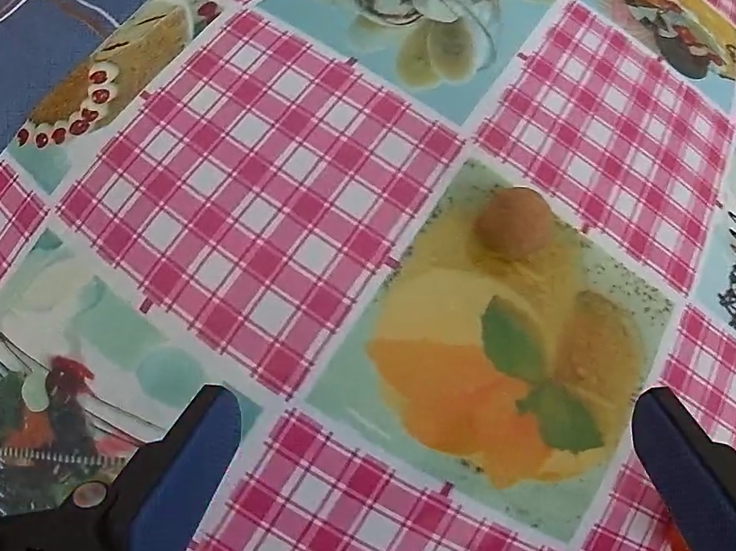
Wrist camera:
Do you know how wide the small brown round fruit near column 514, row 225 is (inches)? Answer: around 1.1 inches
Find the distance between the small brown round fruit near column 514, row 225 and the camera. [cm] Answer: around 17.6 centimeters
